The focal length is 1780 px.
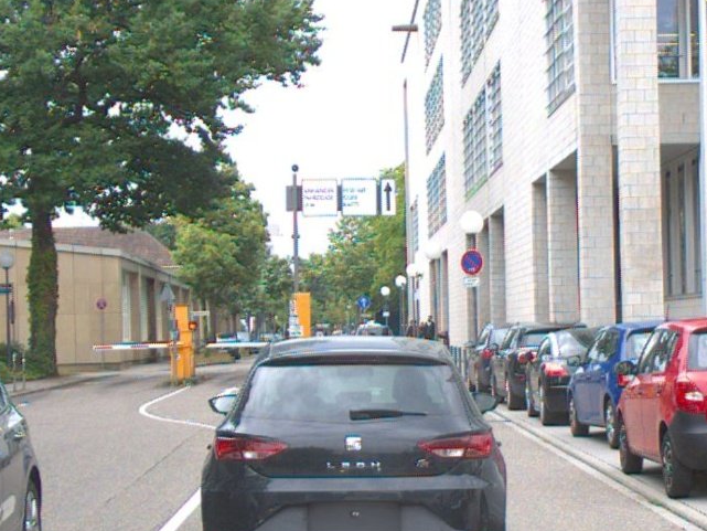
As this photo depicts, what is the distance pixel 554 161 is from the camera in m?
41.3

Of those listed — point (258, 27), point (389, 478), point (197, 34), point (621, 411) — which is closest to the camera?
point (389, 478)

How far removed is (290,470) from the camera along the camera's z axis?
9.19m

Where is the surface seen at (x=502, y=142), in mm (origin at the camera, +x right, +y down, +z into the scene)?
(4609, -3600, 55126)

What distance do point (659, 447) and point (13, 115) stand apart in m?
43.3

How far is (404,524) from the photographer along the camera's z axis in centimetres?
915

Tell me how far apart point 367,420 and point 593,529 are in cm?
430

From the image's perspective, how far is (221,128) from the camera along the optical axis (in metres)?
60.7

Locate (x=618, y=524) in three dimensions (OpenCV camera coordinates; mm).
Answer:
(2020, 1885, 13478)

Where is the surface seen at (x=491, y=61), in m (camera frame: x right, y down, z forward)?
(4.36, -6.11, 56.17)

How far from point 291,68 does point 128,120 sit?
24.5 ft

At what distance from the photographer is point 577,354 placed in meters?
22.9

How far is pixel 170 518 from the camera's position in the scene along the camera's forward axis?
14.0 m

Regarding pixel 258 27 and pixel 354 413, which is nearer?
pixel 354 413

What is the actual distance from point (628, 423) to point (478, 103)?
44.9 m

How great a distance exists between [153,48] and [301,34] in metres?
9.64

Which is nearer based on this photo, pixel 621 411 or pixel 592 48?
pixel 621 411

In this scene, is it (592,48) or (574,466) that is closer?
(574,466)

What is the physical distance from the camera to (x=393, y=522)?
30.0 feet

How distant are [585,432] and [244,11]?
37.9 m

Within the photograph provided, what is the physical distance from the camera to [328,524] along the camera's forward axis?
9.19 meters

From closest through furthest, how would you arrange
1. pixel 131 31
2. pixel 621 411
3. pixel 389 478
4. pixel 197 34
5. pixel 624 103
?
pixel 389 478 < pixel 621 411 < pixel 624 103 < pixel 131 31 < pixel 197 34

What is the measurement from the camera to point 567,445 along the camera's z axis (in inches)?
860
